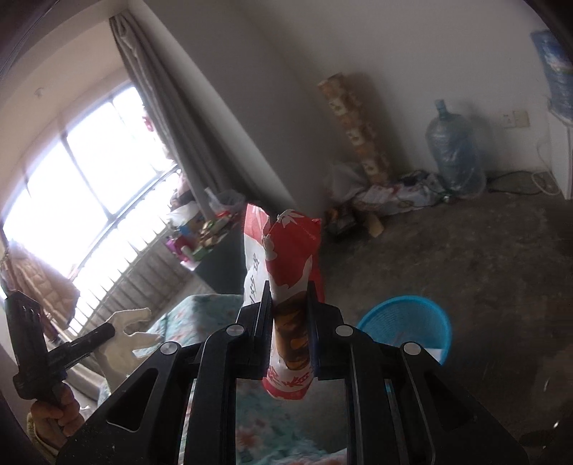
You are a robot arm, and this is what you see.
Of the white tissue at (125, 336) and the snack bag at (292, 258), the shallower in depth is the snack bag.
Of point (307, 307) and the blue basket at (408, 322), the shallower in depth is point (307, 307).
Of point (157, 292) and point (285, 149), the shallower in depth is point (285, 149).
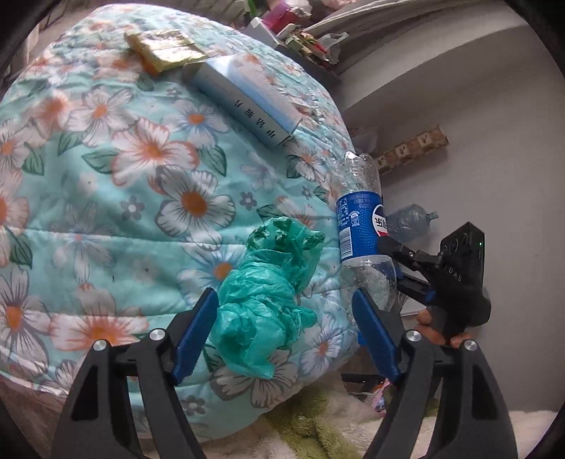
Of the crumpled green plastic bag at (263, 300) and point (360, 175), the shallower in depth is the crumpled green plastic bag at (263, 300).
Of the pale blue box at (244, 99) and the floral quilt at (106, 184), the shallower in depth is the floral quilt.
Of point (262, 409) and point (438, 125), the shallower in depth is point (262, 409).
